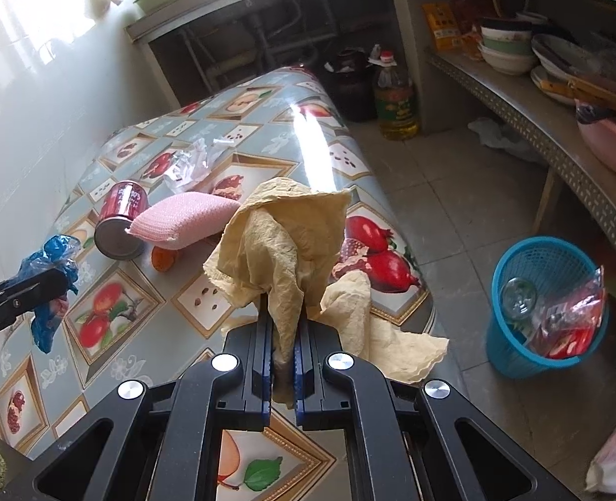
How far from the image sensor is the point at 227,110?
21.85 inches

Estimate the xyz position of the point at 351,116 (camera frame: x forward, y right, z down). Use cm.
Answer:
(121.9, 19.1, -56.6)

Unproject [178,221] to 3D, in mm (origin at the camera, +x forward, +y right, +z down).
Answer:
(252, -113, -24)

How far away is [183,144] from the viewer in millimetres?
506

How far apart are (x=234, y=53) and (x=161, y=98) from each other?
575mm

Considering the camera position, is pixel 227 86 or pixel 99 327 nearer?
pixel 99 327

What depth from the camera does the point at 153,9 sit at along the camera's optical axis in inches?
32.60

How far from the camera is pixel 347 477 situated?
0.460ft

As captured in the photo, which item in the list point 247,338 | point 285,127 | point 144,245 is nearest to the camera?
point 247,338

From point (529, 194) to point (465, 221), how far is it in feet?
0.859

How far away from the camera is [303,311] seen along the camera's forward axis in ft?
0.324

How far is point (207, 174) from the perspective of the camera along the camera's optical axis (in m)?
0.382

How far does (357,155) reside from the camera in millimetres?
365

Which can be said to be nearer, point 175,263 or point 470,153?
point 175,263

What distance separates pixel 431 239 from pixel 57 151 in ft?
3.244

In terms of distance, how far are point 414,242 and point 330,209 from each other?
75.3 centimetres

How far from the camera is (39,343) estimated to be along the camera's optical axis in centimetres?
13.9

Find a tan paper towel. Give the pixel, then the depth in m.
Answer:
[283, 249], 0.100 m
